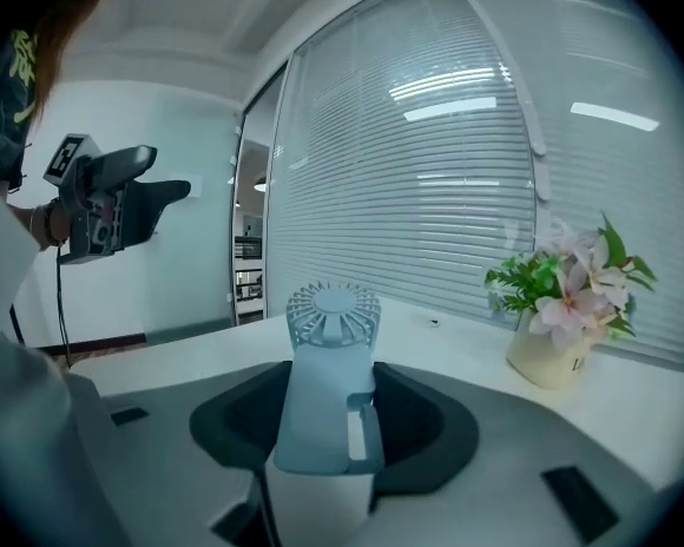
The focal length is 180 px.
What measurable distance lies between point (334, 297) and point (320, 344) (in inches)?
1.25

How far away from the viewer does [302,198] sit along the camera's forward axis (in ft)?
2.350

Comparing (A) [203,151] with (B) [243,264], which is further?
(B) [243,264]

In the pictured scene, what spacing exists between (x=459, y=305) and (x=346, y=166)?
0.543m

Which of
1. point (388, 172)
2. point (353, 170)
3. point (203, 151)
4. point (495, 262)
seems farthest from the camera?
point (203, 151)

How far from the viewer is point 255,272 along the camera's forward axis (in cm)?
224.7

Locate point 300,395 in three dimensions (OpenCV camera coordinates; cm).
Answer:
(-2.1, 6.3, 7.9)

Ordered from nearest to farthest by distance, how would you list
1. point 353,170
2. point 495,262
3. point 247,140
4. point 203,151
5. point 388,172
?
point 495,262 < point 388,172 < point 353,170 < point 203,151 < point 247,140

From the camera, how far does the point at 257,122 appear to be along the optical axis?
1.243 meters

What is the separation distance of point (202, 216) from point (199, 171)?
0.416 metres

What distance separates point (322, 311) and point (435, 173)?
0.454 meters

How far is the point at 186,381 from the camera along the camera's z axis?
124 millimetres

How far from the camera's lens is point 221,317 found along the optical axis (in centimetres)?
148.0

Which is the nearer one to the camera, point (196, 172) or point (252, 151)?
point (196, 172)

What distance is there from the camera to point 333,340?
9.9cm

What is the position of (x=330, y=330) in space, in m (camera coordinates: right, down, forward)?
(-0.006, 0.034, 0.101)

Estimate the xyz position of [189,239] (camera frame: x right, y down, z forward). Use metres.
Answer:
(-1.299, -0.295, 1.213)

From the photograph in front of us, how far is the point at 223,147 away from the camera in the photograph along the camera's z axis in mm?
1284

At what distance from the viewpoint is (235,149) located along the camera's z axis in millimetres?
1362

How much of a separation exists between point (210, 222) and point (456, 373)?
1853 mm

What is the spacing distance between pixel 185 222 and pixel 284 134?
1.125 meters

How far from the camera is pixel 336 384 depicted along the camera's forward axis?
8.4 centimetres
